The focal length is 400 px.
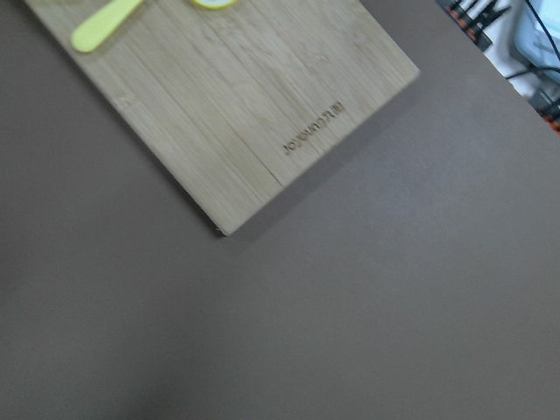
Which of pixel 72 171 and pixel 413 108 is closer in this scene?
pixel 72 171

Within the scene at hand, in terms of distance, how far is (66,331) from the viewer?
1.074 ft

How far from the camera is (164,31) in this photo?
354 millimetres

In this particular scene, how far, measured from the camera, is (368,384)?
13.99 inches

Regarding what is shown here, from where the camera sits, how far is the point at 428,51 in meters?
0.41

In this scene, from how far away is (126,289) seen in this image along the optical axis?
33.8cm

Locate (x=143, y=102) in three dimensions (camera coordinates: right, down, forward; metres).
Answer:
(-0.116, -0.090, 0.344)

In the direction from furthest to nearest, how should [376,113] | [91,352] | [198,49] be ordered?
[376,113] > [198,49] > [91,352]

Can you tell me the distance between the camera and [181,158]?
34.3cm

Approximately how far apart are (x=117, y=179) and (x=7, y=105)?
0.368ft

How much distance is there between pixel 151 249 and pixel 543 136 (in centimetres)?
39.9

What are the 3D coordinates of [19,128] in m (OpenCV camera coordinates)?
(-0.222, -0.068, 0.343)

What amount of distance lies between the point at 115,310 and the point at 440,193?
0.31 metres

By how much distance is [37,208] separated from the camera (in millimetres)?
336

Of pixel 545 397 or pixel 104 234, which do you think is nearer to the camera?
pixel 104 234

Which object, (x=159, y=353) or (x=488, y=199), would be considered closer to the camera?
(x=159, y=353)

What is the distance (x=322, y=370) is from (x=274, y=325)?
5.8 cm

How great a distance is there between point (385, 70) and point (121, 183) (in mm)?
261

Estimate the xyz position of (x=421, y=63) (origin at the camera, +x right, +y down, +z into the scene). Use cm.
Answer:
(14.0, -14.5, 40.3)

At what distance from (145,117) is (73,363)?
20.9 centimetres

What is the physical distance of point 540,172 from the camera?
0.41 meters

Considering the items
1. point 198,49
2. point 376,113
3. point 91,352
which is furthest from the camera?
point 376,113

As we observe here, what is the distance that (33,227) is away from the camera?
334 millimetres
